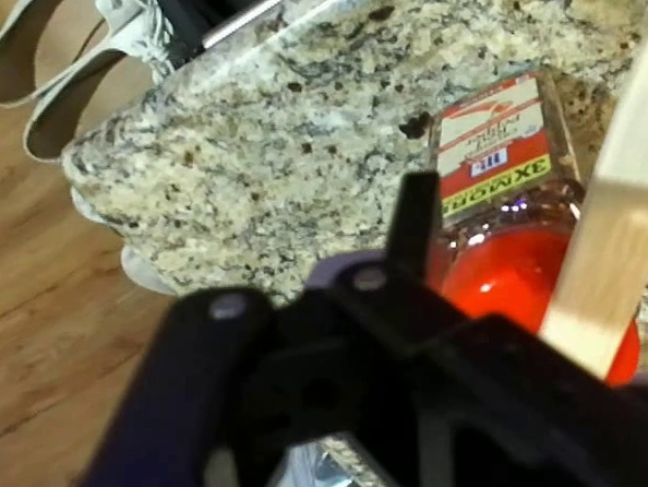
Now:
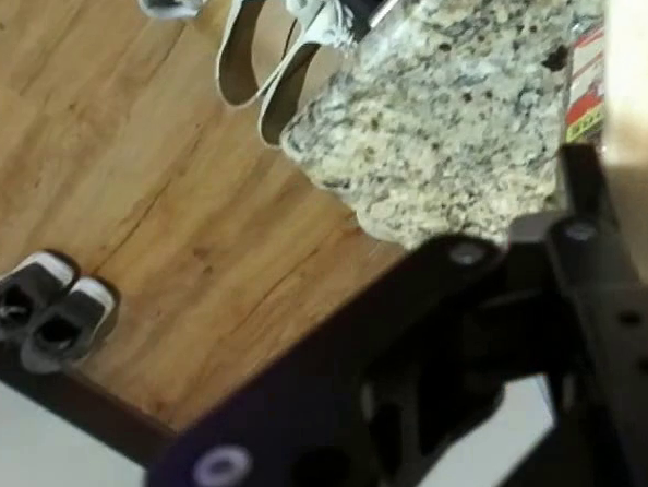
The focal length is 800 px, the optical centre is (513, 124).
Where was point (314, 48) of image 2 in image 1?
[117, 57]
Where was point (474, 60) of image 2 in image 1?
[324, 108]
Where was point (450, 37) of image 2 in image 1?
[303, 77]
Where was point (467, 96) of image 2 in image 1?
[307, 147]
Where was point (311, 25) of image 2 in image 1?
[120, 31]
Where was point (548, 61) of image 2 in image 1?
[406, 126]
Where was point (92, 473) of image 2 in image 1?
out of view
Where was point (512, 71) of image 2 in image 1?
[364, 129]
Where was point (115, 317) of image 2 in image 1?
out of view
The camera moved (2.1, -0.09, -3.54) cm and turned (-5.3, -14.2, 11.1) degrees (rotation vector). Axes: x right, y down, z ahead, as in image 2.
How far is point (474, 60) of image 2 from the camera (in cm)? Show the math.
Same point in image 1: (324, 108)
Lens distortion: small
With the camera's turn undone = (324, 108) rotated by (5.3, 14.2, -11.1) degrees = (518, 52)
Disparity in x = 518 - 474 = 44 px
Pixels from centre = 518 - 513 = 5 px
Depth = (focal length * move right - pixels from centre * move ahead) / disparity = (800 * 2.1 - 5 * (-3.54)) / 44 = (1680 - (-17.7)) / 44 = 1697.7 / 44 = 38.6 cm
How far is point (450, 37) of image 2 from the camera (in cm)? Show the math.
Same point in image 1: (303, 77)
Lens distortion: small
With the camera's turn undone = (303, 77) rotated by (5.3, 14.2, -11.1) degrees = (492, 27)
Disparity in x = 492 - 450 = 42 px
Pixels from centre = 492 - 513 = -21 px
Depth = (focal length * move right - pixels from centre * move ahead) / disparity = (800 * 2.1 - (-21) * (-3.54)) / 42 = (1680 - 74.34) / 42 = 1605.66 / 42 = 38.2 cm
